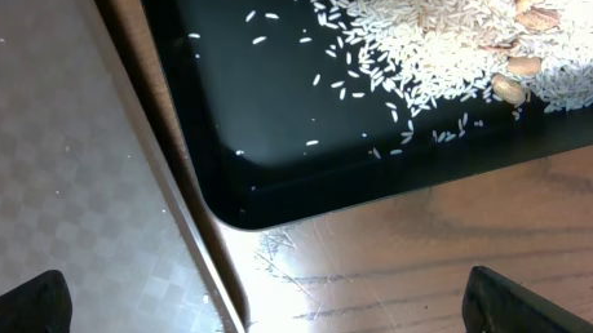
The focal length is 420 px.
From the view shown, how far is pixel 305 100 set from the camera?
0.767 feet

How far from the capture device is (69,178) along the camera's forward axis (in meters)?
0.236

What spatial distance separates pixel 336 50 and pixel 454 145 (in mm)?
84

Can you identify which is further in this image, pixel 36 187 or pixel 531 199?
pixel 531 199

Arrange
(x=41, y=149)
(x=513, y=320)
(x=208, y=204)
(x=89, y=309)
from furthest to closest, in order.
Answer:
1. (x=89, y=309)
2. (x=41, y=149)
3. (x=208, y=204)
4. (x=513, y=320)

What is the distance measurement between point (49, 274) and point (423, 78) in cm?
20.5

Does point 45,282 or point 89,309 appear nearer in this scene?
point 45,282

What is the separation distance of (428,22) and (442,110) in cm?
4.8

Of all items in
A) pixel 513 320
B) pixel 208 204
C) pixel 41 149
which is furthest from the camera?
pixel 41 149

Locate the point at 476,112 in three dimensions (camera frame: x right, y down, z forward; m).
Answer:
(0.099, -0.030, 0.242)

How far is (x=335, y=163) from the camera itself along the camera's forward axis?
0.243 m

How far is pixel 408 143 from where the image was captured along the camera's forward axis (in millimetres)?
243

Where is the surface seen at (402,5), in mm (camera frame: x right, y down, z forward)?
(56, -85, 224)

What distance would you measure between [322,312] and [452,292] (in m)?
0.081

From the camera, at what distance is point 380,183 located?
22.4 cm

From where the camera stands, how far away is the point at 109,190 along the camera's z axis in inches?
9.39

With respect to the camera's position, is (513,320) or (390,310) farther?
(390,310)

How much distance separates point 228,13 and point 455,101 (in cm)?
13.4

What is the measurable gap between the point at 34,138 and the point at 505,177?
274 millimetres

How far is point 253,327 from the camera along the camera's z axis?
266 mm

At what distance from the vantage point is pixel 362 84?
234mm

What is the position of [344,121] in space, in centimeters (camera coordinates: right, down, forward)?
(2.6, -2.5, 23.8)

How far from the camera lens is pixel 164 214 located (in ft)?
0.799
